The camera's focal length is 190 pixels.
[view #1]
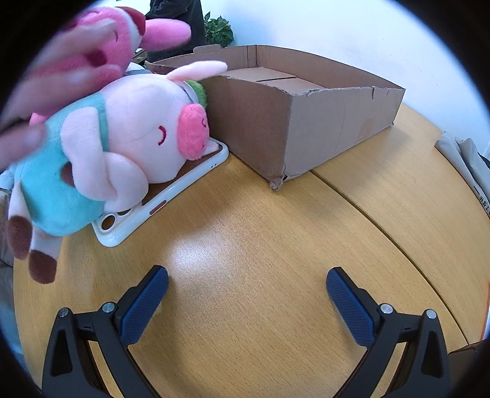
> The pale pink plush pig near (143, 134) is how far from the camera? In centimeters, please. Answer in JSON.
{"estimate_cm": 10.6}
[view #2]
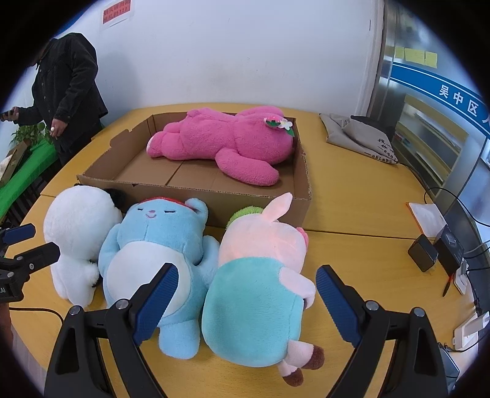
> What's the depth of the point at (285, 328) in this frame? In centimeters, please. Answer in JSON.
{"estimate_cm": 12.4}
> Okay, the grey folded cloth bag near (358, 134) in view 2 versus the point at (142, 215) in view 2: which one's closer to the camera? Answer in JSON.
{"estimate": "point at (142, 215) in view 2"}
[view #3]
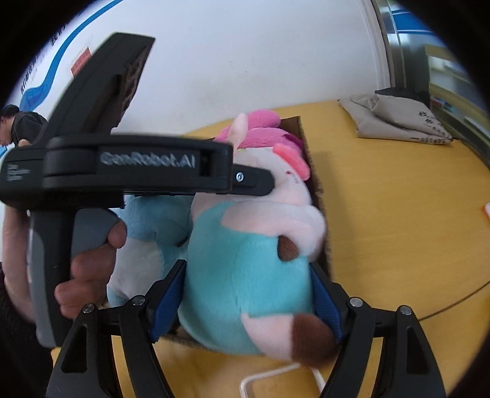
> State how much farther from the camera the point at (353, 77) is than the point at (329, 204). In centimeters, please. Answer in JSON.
{"estimate_cm": 27.5}
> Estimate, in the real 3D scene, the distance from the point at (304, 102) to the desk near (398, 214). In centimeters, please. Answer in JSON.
{"estimate_cm": 64.8}
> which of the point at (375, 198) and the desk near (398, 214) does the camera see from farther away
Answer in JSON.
{"estimate": "point at (375, 198)"}
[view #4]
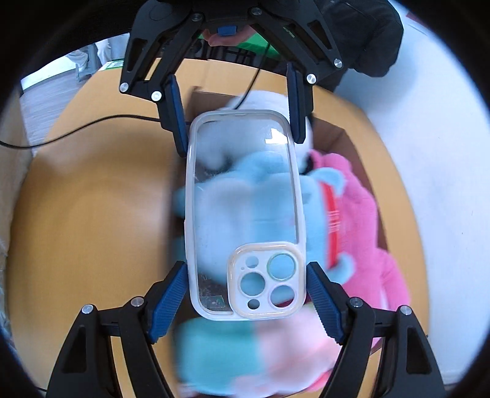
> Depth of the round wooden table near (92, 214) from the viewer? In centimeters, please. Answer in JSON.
{"estimate_cm": 16.6}
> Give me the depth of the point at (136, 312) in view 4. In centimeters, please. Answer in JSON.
{"estimate_cm": 6.2}
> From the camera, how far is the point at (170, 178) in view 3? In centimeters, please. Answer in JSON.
{"estimate_cm": 6.0}
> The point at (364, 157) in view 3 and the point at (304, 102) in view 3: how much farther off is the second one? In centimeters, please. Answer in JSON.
{"estimate_cm": 35.2}
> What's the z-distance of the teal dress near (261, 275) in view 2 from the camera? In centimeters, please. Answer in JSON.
{"estimate_cm": 15.3}
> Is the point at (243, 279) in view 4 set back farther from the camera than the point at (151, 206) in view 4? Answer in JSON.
{"estimate": false}
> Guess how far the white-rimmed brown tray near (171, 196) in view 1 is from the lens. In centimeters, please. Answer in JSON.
{"estimate_cm": 15.6}
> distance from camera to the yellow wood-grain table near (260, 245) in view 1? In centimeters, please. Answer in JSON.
{"estimate_cm": 13.3}
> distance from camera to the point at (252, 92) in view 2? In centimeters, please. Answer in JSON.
{"estimate_cm": 81.8}
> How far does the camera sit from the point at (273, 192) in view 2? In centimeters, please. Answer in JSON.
{"estimate_cm": 36.6}
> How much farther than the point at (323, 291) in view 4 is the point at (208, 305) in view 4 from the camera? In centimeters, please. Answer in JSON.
{"estimate_cm": 2.4}
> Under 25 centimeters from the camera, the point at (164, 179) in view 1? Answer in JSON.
{"estimate": true}
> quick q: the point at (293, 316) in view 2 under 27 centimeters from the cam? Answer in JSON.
{"estimate": true}
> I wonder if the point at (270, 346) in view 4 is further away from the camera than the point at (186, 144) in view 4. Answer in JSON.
{"estimate": true}
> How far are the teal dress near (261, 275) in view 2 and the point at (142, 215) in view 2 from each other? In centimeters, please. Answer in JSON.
{"estimate_cm": 14.8}
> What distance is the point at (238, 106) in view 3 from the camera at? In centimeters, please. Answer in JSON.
{"estimate_cm": 71.0}
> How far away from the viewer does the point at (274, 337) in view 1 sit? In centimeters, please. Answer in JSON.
{"estimate_cm": 9.5}
